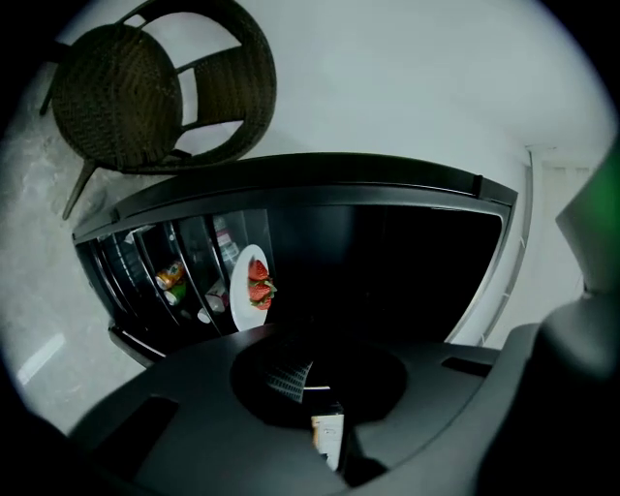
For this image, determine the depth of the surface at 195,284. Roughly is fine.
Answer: Approx. 0.18m.
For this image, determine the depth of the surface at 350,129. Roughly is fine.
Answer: Approx. 0.51m.
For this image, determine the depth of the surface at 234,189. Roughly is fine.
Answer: Approx. 0.09m.
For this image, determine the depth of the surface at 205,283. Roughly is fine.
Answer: Approx. 0.41m.
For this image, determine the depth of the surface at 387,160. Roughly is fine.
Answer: Approx. 0.08m.
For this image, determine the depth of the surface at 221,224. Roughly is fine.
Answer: Approx. 0.38m.
